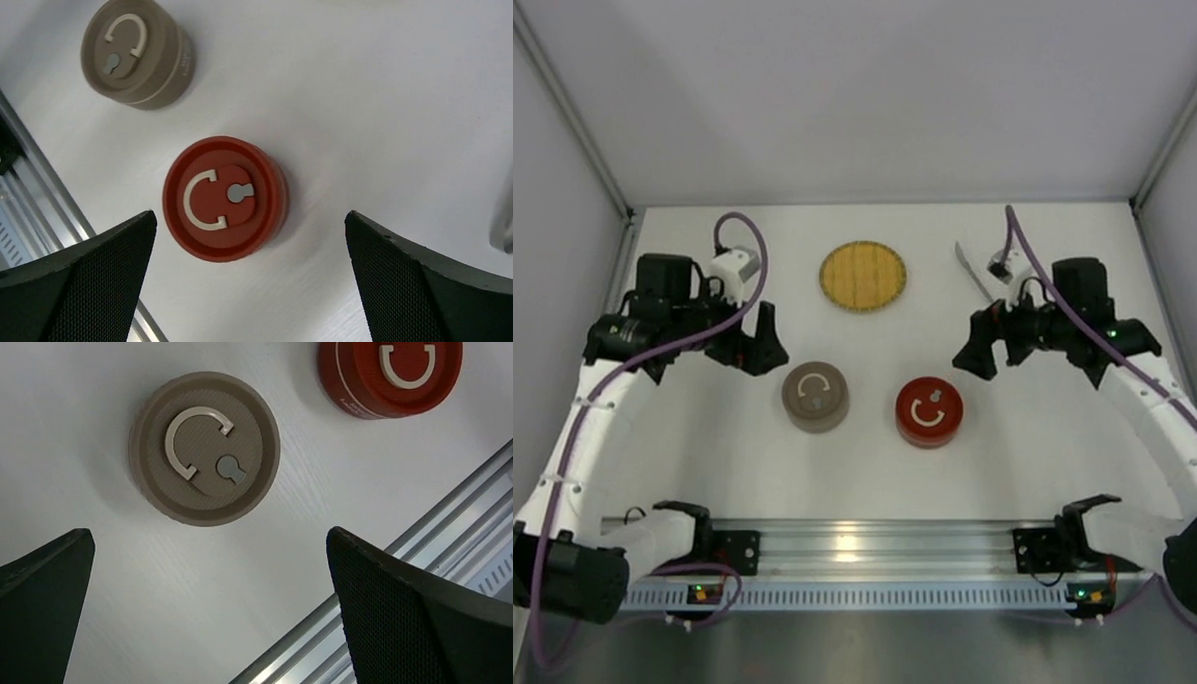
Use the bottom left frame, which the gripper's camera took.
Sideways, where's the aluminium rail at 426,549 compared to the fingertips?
Right 23.9 centimetres

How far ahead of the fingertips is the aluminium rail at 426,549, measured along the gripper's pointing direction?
About 15.0 centimetres

